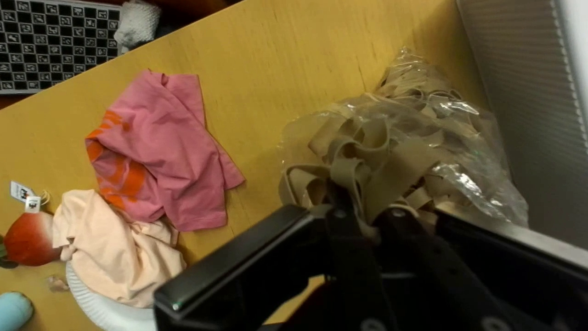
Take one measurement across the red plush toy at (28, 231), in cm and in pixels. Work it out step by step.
Physical size ≈ 8.1 cm
Edges: (24, 214), (36, 265)
Apparent size = √((36 - 24)² + (265 - 214)²) = 52 px
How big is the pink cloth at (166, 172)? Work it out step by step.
Physical size ≈ 20.7 cm
Edges: (127, 87), (192, 229)
Apparent size = √((192 - 127)² + (229 - 87)²) = 156 px
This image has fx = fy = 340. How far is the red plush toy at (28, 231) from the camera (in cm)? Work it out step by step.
Distance = focal length · physical size / apparent size = 340 · 8.1 / 52 = 53.0 cm
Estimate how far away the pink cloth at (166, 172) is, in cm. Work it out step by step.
Distance = focal length · physical size / apparent size = 340 · 20.7 / 156 = 45.1 cm
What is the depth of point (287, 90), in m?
0.411
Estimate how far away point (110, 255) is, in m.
0.453
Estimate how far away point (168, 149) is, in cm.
41.9
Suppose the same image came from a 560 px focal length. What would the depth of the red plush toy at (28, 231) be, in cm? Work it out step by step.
Distance = focal length · physical size / apparent size = 560 · 8.1 / 52 = 87.2 cm
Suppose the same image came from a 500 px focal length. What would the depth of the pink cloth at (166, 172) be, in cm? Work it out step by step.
Distance = focal length · physical size / apparent size = 500 · 20.7 / 156 = 66.3 cm
